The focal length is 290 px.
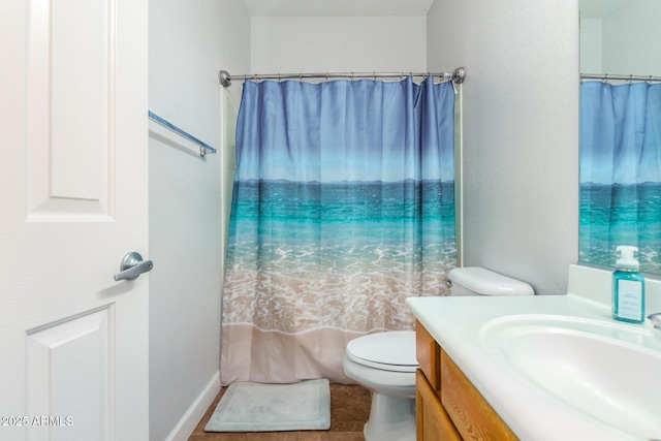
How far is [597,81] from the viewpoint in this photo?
0.81 meters

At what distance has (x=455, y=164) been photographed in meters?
1.72

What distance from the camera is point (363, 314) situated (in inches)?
67.7

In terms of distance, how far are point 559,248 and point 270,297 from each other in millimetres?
1420

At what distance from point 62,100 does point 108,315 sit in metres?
0.43

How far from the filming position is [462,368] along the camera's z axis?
50cm

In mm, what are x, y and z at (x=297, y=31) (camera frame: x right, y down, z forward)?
(-249, -1444, 2201)

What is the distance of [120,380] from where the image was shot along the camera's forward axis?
0.64 metres

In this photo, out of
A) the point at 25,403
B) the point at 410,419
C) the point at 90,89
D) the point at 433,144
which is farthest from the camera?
the point at 433,144

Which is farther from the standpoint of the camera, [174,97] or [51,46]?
[174,97]

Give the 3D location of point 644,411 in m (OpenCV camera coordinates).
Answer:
(0.53, 0.32, 0.48)

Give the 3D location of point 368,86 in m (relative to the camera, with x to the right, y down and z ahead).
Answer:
(0.22, -0.80, 1.71)

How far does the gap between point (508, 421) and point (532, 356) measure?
1.00ft

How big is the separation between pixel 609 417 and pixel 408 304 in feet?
1.38

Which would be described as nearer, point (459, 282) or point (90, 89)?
point (90, 89)

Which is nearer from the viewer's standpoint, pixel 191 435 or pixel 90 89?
pixel 90 89

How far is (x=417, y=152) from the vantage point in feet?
5.57

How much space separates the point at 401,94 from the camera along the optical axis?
170 cm

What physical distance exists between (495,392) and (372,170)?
4.65 feet

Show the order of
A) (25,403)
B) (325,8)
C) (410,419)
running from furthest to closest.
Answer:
1. (325,8)
2. (410,419)
3. (25,403)

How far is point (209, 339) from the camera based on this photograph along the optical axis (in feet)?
5.14

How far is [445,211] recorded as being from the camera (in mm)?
1680

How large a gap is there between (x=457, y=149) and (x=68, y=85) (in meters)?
1.71
